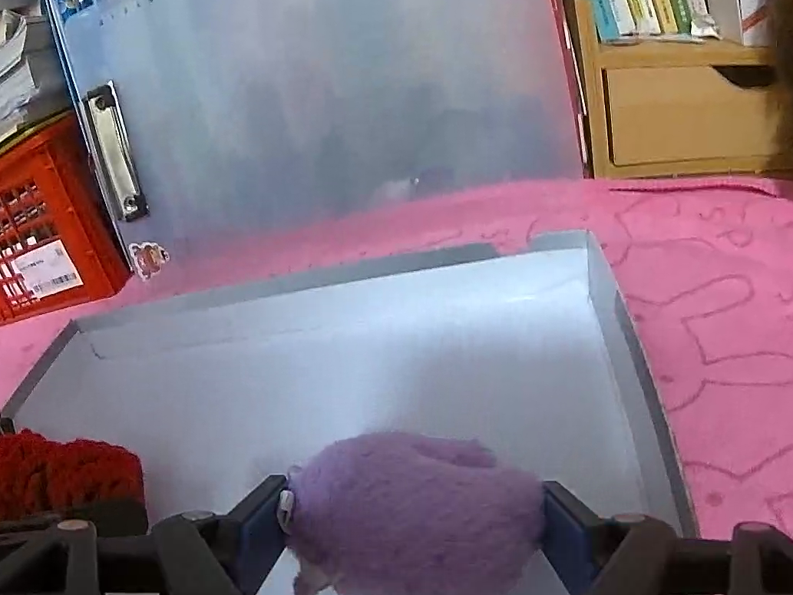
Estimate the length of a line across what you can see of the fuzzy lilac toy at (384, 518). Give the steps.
Real span: about 5.6 cm
Edges: (292, 510), (541, 533)
Span in the image = sqrt((541 - 292)^2 + (533 - 510)^2) = 250 px
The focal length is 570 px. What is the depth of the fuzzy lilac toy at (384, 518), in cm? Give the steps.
Distance = focal length * real span / span in the image = 570 * 5.6 / 250 = 12.8 cm
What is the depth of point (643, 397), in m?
0.18
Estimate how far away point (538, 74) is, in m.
0.32
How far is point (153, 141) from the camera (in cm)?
34.0
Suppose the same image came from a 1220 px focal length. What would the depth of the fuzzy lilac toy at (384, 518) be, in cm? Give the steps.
Distance = focal length * real span / span in the image = 1220 * 5.6 / 250 = 27.3 cm
